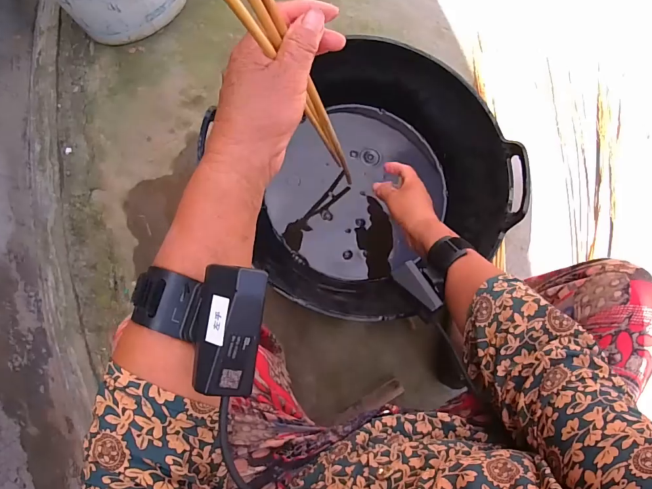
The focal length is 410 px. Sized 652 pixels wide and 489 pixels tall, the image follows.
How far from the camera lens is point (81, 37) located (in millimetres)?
739

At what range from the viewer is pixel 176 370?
211 mm

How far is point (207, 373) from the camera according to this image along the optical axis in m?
0.193

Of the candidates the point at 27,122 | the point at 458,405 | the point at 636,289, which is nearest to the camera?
the point at 636,289

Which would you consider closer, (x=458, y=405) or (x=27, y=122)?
(x=458, y=405)

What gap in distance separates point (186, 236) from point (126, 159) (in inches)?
24.66

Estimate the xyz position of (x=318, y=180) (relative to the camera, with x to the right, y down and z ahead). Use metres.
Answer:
(-0.025, -0.242, 1.520)

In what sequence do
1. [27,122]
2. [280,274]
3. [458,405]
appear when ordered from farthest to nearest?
1. [27,122]
2. [280,274]
3. [458,405]

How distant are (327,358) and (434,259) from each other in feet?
1.153

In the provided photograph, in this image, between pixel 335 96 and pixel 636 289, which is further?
pixel 335 96

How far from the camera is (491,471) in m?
0.215

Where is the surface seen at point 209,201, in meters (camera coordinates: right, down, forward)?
(-0.065, -0.026, 0.223)

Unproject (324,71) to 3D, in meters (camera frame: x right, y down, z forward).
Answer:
(0.003, -0.319, 0.695)

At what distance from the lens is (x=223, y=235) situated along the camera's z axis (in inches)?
8.98

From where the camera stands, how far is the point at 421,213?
18.67 inches

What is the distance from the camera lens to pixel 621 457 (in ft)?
0.526

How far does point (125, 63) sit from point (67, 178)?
284 millimetres

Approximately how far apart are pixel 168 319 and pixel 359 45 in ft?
1.893

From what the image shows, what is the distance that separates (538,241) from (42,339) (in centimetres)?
99.0

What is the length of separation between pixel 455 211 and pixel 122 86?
2.360ft

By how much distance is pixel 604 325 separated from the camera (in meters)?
0.295

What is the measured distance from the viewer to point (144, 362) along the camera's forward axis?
0.207m
